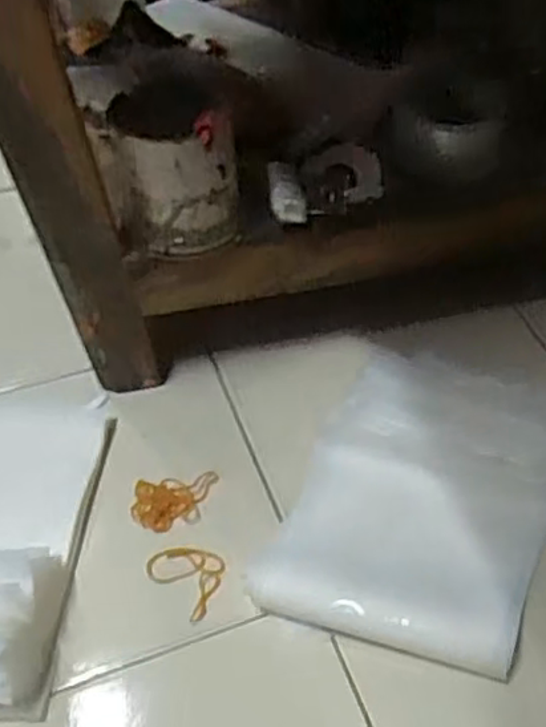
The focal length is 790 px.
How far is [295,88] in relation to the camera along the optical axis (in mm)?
749

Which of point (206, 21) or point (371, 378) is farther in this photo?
point (206, 21)

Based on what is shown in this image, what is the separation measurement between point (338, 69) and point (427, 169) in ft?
0.444

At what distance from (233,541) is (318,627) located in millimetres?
104

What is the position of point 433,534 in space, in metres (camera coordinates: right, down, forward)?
(0.123, 0.132, 0.587)

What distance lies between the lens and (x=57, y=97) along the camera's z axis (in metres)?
0.577

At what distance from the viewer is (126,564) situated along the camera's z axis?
2.039ft

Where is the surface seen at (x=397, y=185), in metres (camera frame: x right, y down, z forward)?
(0.108, -0.144, 0.692)

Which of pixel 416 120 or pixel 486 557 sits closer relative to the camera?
pixel 486 557

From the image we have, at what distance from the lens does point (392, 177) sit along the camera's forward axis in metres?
0.699

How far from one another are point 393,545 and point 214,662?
0.519ft

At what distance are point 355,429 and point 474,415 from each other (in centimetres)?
9.9

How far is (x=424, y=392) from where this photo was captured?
2.160 ft

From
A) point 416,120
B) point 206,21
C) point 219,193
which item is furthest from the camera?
point 206,21

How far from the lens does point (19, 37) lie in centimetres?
54.8

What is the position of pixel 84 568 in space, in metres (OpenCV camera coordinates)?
(-0.142, 0.159, 0.621)

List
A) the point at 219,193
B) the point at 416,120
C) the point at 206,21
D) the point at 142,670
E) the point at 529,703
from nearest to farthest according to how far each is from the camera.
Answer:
the point at 529,703 < the point at 142,670 < the point at 219,193 < the point at 416,120 < the point at 206,21

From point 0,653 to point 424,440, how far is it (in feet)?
1.101

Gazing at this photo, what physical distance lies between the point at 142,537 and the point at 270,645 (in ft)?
0.451

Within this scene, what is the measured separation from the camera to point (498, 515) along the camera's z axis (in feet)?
1.931

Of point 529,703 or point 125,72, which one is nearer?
point 529,703

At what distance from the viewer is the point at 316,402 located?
2.345 ft

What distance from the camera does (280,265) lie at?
0.686m
